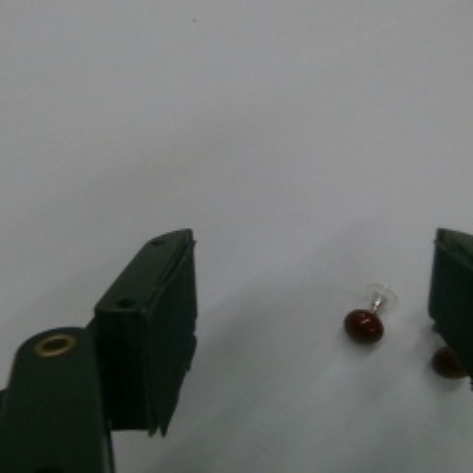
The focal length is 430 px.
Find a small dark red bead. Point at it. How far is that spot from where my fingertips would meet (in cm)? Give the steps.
Where the fingertips would meet: pixel (304, 265), depth ≈ 11.4 cm
Small dark red bead: pixel (361, 322), depth ≈ 12.9 cm
Ahead = object depth - fingertip depth = 12.9 - 11.4 = 1.5 cm
Right of the fingertips ≈ 1.8 cm
Down from the fingertips ≈ 1.8 cm
Total distance = sqrt(ahead^2 + right^2 + down^2) = sqrt(1.5^2 + 1.8^2 + 1.8^2) = 3.0 cm
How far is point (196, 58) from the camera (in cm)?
19.8
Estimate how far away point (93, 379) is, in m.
0.059
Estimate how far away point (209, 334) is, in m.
0.131
